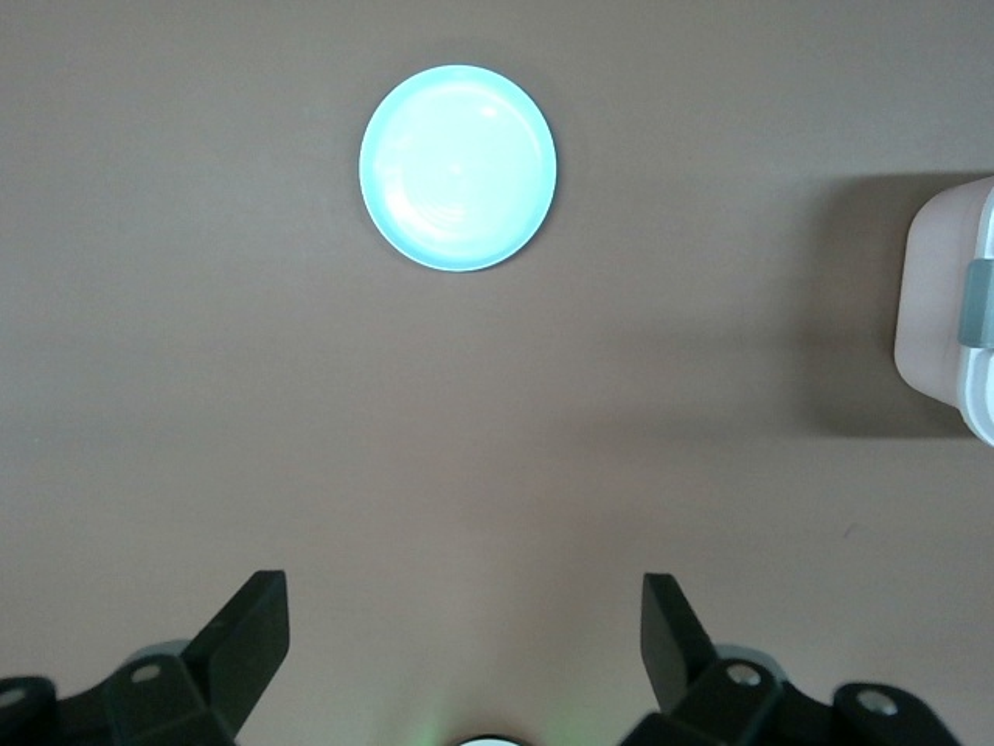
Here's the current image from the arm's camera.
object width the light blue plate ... 186mm
